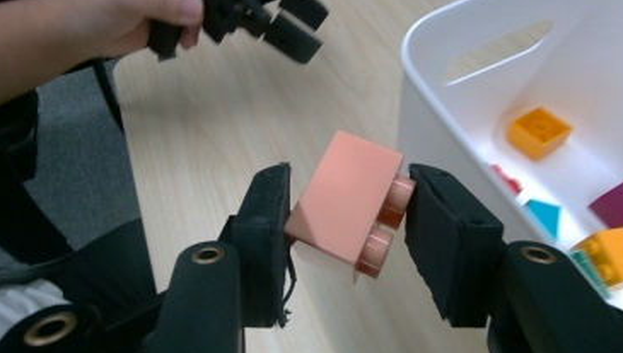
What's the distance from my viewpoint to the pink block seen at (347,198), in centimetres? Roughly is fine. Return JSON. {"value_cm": 9}
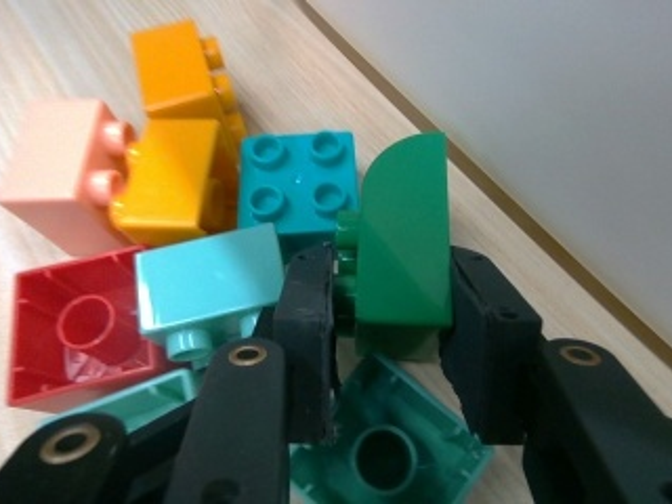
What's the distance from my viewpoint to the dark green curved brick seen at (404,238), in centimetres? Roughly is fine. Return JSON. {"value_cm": 8}
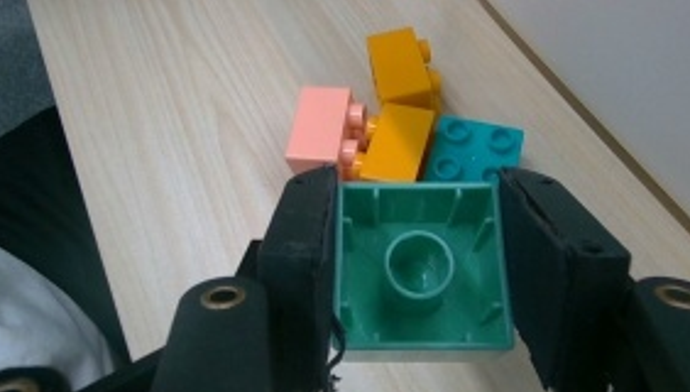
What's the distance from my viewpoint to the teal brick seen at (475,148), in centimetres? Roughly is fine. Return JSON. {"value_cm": 19}
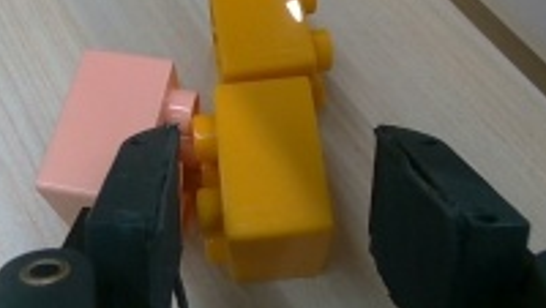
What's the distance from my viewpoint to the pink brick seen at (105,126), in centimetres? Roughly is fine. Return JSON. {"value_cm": 11}
